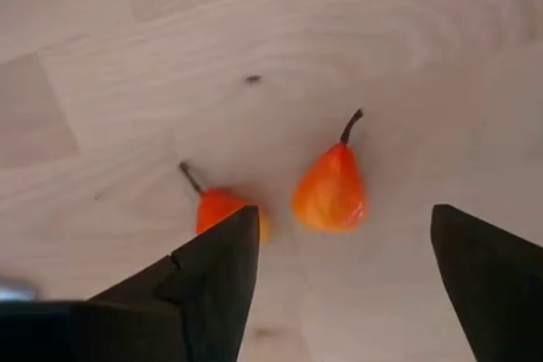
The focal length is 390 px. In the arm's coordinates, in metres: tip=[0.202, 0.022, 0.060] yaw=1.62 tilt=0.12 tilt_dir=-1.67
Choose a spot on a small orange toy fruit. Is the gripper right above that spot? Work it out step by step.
Small orange toy fruit: at (326, 205)
Going straight down, the gripper lands at: (348, 151)
Error right in the image ≈ -0.008 m
Error up in the image ≈ -0.020 m
Image right, in the arm's axes = (cos(yaw), sin(yaw)) = (cos(1.62), sin(1.62)) = (-0.049, 0.999)
Image up, in the arm's axes = (-sin(yaw), cos(yaw)) = (-0.999, -0.049)
Move = error right × image right + error up × image up = -0.008 × (-0.049, 0.999) + (-0.020) × (-0.999, -0.049) = (0.020, -0.007) m
New position = tip + move = (0.202, 0.022) + (0.020, -0.007) = (0.222, 0.015) m
Length of the move = √(0.020² + (-0.007)²) = 0.021 m
Lined up (within 0.02 m)? 0.021 ≥ 0.02, so no
